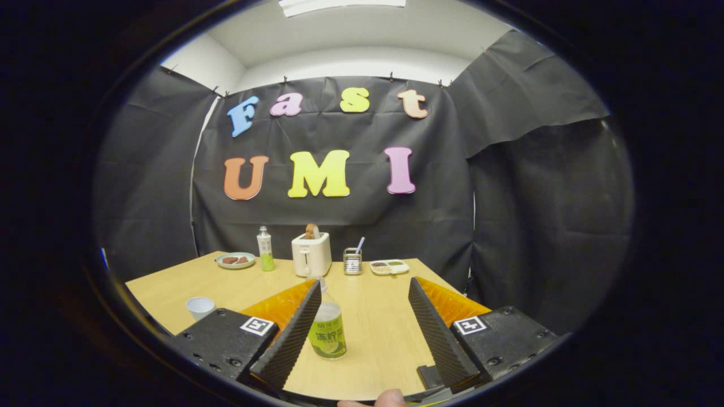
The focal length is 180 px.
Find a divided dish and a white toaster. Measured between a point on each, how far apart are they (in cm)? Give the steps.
Divided dish: at (389, 267), depth ≈ 71.9 cm
White toaster: at (310, 253), depth ≈ 62.4 cm
Offset across the image ≈ 31.2 cm
Depth offset = 71.9 - 62.4 = 9.5 cm
Total distance = sqrt(offset across the image^2 + depth offset^2) = sqrt(31.2^2 + 9.5^2) = 32.6 cm
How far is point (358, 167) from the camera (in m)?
0.96
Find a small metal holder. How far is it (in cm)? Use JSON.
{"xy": [352, 261], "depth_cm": 71.6}
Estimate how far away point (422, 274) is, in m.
0.66
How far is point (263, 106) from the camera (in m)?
0.91
